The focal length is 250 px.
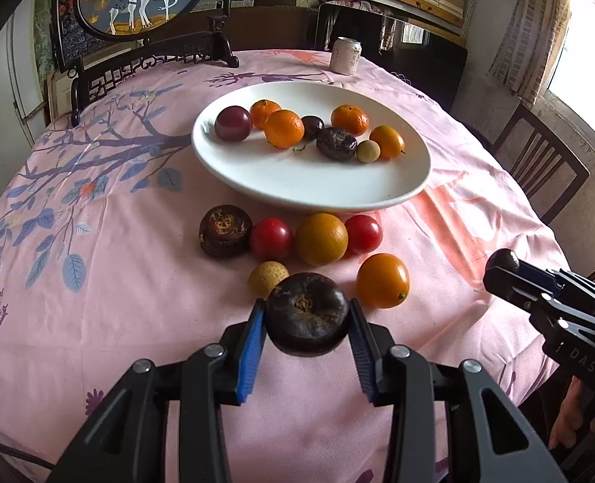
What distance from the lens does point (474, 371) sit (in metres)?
0.057

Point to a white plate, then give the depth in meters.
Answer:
(306, 187), 0.215 meters

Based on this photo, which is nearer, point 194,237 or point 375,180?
point 194,237

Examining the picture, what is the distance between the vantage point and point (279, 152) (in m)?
0.242

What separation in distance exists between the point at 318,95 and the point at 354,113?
95 millimetres

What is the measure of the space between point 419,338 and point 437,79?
160.8cm

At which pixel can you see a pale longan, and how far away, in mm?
[267,276], 146 mm

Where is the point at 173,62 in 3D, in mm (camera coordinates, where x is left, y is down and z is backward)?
(331, -468, -463)

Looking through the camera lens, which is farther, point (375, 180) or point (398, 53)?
point (398, 53)

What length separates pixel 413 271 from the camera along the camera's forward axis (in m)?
0.183

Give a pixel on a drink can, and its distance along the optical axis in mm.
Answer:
(346, 55), 430 mm

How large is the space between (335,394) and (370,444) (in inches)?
1.57

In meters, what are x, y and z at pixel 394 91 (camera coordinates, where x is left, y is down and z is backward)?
(-0.198, -0.311, -0.416)

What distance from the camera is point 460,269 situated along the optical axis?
0.188 metres

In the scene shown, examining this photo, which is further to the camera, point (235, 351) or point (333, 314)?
point (333, 314)

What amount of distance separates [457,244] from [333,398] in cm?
18.0

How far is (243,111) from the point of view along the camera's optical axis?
22.7 cm

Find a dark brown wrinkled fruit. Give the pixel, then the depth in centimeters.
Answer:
(307, 314), 10.6 centimeters

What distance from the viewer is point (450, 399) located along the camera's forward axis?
2.31 inches

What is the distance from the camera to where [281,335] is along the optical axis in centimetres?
10.2

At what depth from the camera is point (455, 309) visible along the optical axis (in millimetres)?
163
